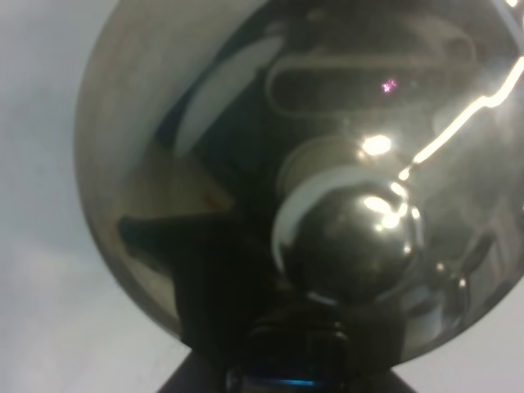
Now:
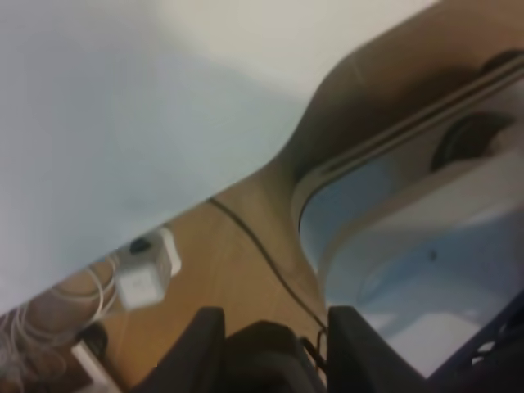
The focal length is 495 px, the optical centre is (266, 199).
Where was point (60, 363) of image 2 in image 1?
out of view
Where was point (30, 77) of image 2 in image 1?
out of view
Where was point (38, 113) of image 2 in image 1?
out of view
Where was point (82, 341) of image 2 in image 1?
out of view
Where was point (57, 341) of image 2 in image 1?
out of view
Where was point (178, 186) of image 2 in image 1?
out of view
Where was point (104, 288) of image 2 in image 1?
out of view
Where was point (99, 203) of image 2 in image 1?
out of view
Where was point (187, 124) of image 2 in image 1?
out of view
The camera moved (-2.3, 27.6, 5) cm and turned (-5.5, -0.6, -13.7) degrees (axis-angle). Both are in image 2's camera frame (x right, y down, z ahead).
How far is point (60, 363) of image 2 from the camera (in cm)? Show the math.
Match in image 1: out of view, so can't triangulate
Depth ≈ 106.7 cm
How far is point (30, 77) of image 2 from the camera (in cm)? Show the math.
Match in image 1: out of view, so can't triangulate
Depth ≈ 21.4 cm
